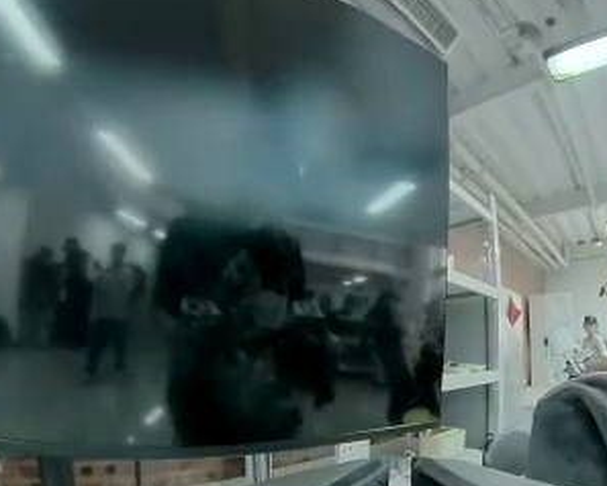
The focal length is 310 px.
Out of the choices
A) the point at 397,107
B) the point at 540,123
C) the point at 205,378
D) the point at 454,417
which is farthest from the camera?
the point at 540,123

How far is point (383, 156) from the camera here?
480 mm

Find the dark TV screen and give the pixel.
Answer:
[92,203]

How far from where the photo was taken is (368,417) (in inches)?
15.20

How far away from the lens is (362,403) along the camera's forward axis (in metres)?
0.388

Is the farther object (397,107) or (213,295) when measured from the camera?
(397,107)

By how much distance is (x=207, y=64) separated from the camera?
0.416 m

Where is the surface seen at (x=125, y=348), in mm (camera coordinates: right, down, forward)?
(-196, 103, 317)

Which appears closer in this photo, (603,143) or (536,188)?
(603,143)

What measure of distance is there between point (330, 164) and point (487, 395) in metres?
1.494

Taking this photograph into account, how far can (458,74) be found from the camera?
1.826m

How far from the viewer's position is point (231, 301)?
36.6 cm

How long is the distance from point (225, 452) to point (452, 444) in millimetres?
1289

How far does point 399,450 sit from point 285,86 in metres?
1.636

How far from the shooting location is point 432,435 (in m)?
1.118

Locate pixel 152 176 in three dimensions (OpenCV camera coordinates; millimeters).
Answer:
(-176, -79, 368)

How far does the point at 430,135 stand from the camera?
1.732ft

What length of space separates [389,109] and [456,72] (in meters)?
1.807
